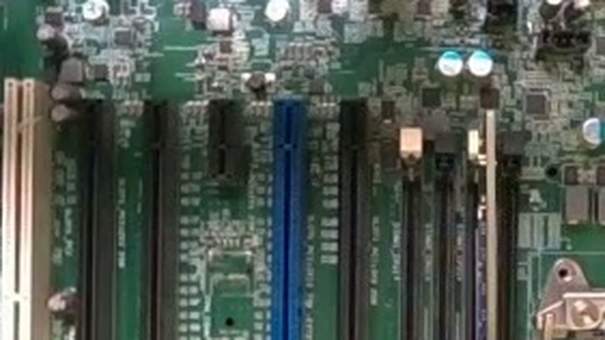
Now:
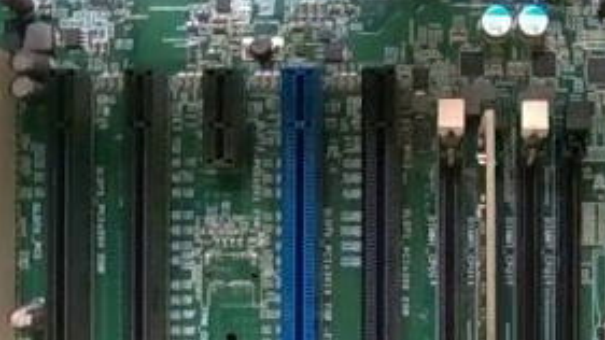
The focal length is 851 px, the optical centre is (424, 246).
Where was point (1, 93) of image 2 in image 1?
[42, 118]
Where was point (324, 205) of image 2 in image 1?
[307, 213]
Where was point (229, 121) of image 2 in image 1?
[229, 143]
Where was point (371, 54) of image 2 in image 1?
[348, 89]
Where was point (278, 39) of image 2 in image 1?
[271, 75]
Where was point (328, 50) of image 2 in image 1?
[312, 85]
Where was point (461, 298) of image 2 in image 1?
[419, 290]
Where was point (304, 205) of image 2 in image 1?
[291, 213]
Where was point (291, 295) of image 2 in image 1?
[279, 287]
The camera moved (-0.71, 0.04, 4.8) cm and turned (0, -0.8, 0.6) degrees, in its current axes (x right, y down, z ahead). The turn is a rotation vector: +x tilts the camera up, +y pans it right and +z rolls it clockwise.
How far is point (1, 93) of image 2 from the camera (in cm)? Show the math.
In image 1: (42, 118)
Lens distortion: small
With the camera's turn undone = (42, 118) rotated by (0, 0.8, -0.6) degrees = (55, 123)
Shift in x = 55 − 1 = 54 px
Pixels from centre = 55 − 424 = -369 px
Depth = (focal length × move right − pixels from centre × move ahead) ÷ shift = (851 × (-0.71) − (-369) × 4.8) ÷ 54 = (-604.21 − (-1771.2)) ÷ 54 = 1166.99 ÷ 54 = 21.6 cm
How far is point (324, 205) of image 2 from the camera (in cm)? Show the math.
In image 1: (307, 213)
Lens distortion: small
With the camera's turn undone = (307, 213) rotated by (0, 0.8, -0.6) degrees = (319, 214)
Shift in y = 214 − 205 = 9 px, too small to triangulate
Estimated depth ≈ 22.3 cm
